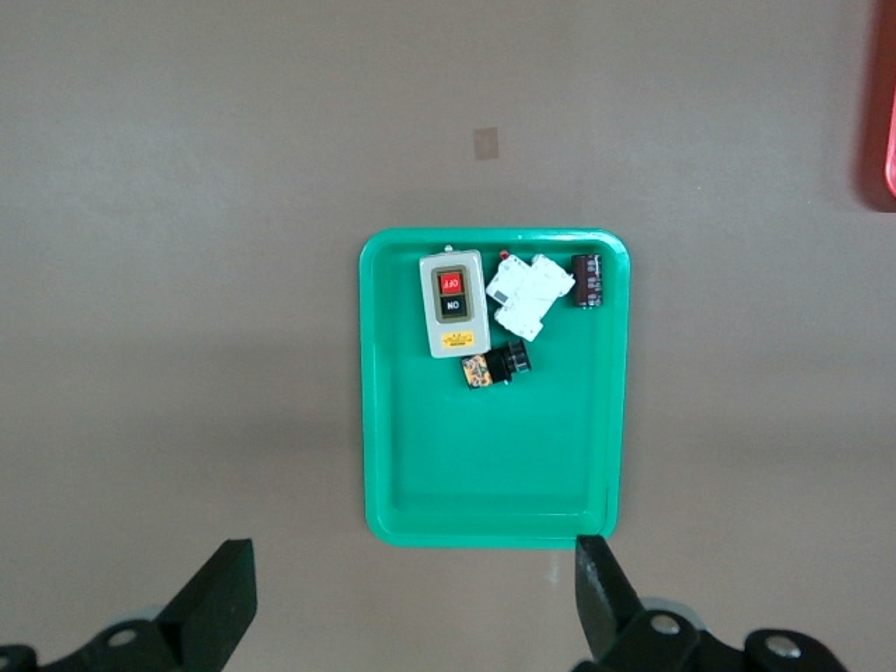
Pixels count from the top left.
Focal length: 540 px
is the green tray at <511, 465> over 0.6 m wide Nope
What's the depth of the green tray at <511, 465> in this frame, in m? 0.587 m
